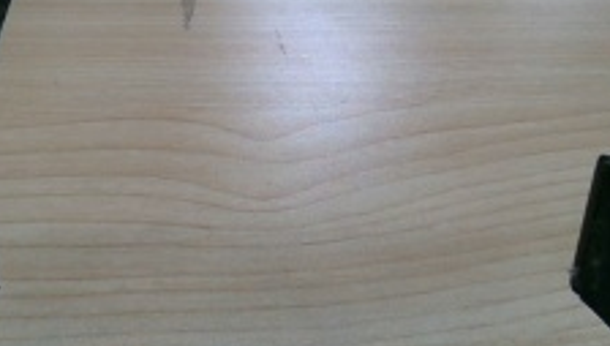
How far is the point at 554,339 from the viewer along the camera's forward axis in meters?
0.14

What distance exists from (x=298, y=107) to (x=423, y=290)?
7.5 cm

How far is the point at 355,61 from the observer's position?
0.22m

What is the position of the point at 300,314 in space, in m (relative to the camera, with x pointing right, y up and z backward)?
(-0.001, -0.033, -0.140)

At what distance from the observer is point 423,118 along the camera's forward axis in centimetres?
19.9

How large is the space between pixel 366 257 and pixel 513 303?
0.118 feet

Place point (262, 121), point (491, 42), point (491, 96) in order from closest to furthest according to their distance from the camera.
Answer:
point (262, 121)
point (491, 96)
point (491, 42)

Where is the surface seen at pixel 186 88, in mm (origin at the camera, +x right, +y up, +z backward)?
(-40, 29, -196)

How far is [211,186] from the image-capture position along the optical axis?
0.544ft

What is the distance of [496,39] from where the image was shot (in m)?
0.24

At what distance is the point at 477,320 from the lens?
0.479ft

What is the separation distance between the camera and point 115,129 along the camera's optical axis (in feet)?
0.58

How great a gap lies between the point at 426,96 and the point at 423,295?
0.268 feet

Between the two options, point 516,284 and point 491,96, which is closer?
point 516,284

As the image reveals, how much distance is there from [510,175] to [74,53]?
0.495ft

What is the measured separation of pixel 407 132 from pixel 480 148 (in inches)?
0.88

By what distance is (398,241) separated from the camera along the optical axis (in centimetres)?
16.1

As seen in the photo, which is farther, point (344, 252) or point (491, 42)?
point (491, 42)

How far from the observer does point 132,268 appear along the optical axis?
14.3 centimetres

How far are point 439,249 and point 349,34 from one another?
0.339ft

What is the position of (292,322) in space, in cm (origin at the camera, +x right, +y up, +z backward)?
(-0.3, -3.5, -13.8)

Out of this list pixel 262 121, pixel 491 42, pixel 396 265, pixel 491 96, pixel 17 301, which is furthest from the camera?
pixel 491 42

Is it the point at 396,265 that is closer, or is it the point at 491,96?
the point at 396,265
